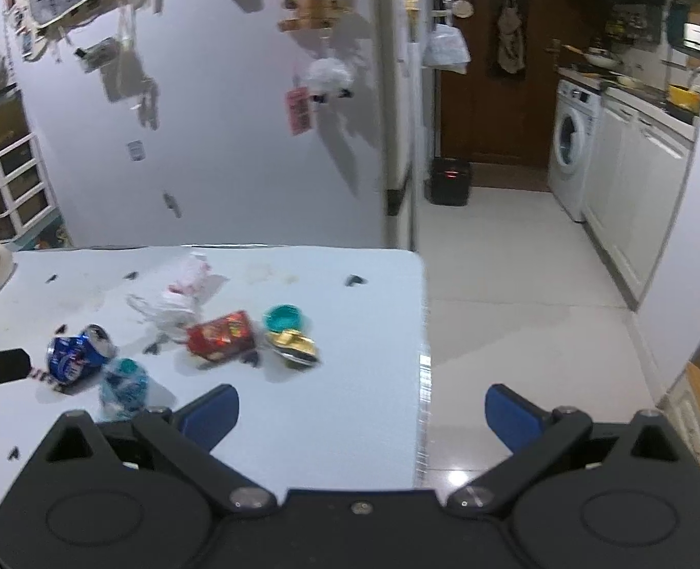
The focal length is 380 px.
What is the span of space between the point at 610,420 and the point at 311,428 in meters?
1.214

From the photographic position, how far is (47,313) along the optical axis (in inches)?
22.31

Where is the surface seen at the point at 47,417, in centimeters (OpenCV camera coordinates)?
(-42.7, 18.1, 38.6)

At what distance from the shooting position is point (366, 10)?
614mm

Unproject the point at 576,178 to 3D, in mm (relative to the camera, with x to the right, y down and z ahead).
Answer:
(1387, -663, 1992)

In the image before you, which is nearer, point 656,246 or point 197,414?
point 197,414

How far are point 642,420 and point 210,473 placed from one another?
98mm

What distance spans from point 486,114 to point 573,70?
0.772 m

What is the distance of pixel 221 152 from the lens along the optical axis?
86.4 centimetres

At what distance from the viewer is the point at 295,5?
60.8cm

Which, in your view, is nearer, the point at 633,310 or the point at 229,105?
the point at 229,105

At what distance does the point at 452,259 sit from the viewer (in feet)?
6.124

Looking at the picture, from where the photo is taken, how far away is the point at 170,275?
61.9cm

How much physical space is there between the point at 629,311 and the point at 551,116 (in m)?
1.700

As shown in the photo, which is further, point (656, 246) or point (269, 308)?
point (656, 246)

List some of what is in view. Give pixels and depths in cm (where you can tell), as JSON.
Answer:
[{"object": "white table", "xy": [347, 399], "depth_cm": 40.1}, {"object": "clear plastic bag", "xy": [177, 297]}, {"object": "crumpled teal-capped bottle", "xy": [123, 387], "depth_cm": 37.1}, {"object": "yellow foil cup", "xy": [295, 346], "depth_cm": 44.4}, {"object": "red wrapper", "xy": [221, 335], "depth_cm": 45.8}, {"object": "crushed blue can", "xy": [77, 351], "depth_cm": 41.8}]

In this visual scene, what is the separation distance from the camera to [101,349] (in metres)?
0.445

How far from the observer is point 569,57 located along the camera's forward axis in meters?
2.073
